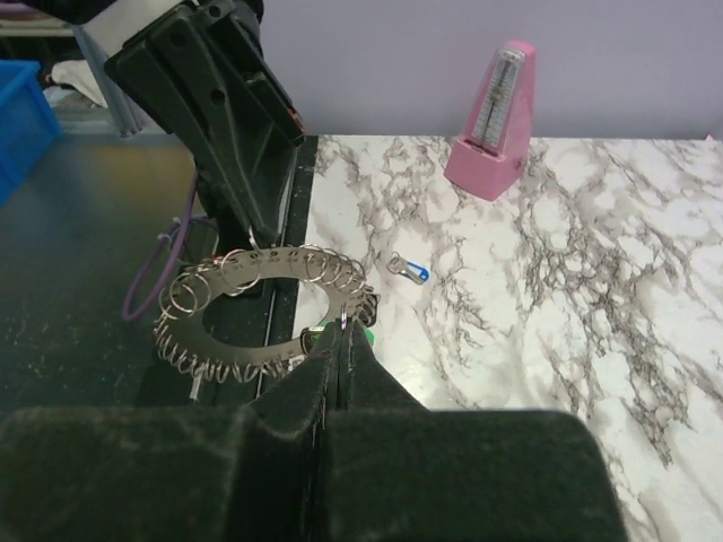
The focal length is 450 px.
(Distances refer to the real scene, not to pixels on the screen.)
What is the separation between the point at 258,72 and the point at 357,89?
50.9 cm

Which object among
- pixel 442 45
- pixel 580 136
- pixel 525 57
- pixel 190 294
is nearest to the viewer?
pixel 190 294

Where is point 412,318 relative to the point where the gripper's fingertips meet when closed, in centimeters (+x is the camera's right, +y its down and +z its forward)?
(6.4, 3.5, 38.0)

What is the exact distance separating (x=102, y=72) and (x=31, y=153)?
17.2 centimetres

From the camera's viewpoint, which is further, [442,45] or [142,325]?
[442,45]

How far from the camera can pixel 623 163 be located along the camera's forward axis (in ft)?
2.37

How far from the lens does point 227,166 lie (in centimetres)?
24.2

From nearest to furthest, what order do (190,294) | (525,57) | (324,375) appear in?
(324,375) → (190,294) → (525,57)

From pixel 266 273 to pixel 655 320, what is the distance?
49.3 centimetres

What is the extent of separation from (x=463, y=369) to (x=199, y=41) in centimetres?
39.5

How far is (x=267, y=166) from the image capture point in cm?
27.3

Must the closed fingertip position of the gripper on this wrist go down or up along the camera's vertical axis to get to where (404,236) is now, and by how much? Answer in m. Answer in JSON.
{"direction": "up", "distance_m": 0.070}

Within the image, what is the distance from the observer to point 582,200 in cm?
66.3

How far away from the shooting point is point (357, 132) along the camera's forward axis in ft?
2.62

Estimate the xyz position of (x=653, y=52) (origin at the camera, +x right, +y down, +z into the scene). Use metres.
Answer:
(0.456, -0.348, 0.691)

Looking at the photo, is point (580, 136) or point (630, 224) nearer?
point (630, 224)

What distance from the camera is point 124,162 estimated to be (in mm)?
716

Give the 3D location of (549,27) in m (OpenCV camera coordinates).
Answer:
(0.279, -0.371, 0.662)

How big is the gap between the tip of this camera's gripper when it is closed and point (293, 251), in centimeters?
11.5

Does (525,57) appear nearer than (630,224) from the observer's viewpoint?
Yes

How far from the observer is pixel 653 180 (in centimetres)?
69.5

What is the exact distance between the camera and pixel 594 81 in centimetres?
72.5

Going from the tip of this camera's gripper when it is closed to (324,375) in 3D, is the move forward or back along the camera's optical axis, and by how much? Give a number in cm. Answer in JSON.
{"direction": "back", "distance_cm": 5.3}

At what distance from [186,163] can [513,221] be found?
517 mm

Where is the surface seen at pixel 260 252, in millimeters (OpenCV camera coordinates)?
(-58, -12, 249)

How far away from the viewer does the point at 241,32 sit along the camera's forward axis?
253mm
